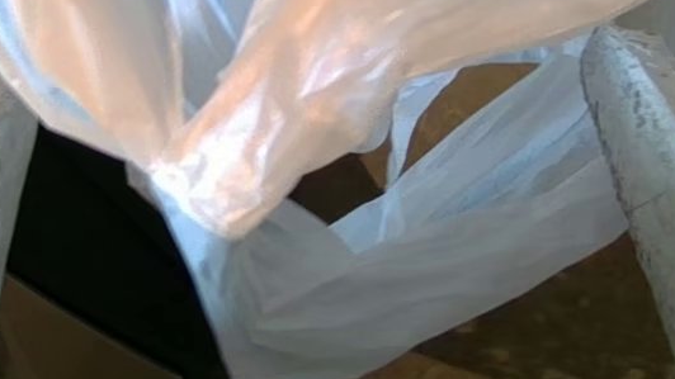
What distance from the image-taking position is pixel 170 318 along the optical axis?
365 mm

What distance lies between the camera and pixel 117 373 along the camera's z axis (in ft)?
1.167

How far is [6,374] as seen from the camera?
0.358m

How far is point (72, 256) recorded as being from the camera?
32.2 centimetres

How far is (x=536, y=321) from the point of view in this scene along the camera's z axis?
70.3 centimetres

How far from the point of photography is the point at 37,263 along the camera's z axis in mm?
307

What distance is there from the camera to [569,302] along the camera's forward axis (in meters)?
0.675
